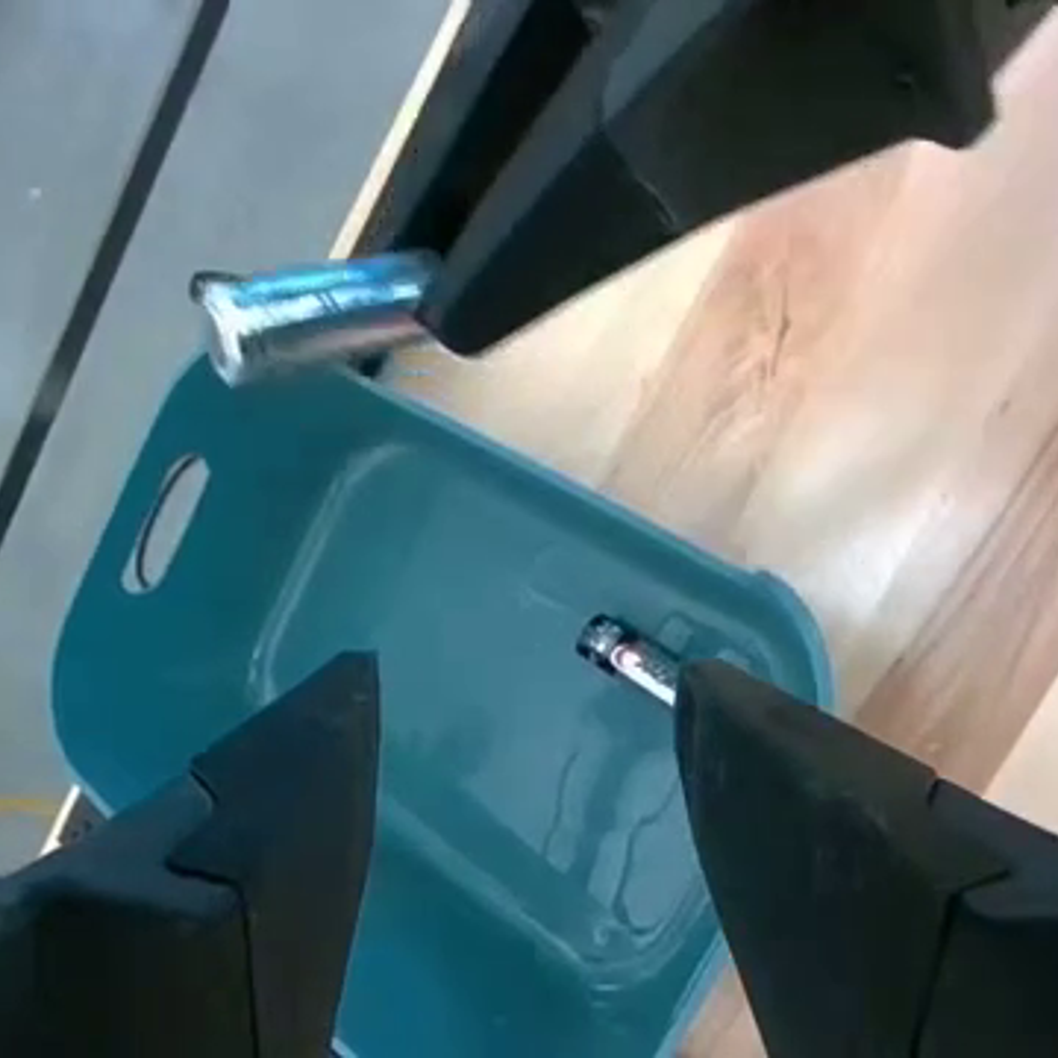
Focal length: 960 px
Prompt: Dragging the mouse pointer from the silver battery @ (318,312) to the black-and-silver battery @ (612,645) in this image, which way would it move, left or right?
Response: right

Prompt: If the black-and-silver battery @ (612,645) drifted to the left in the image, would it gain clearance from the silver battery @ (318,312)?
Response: no

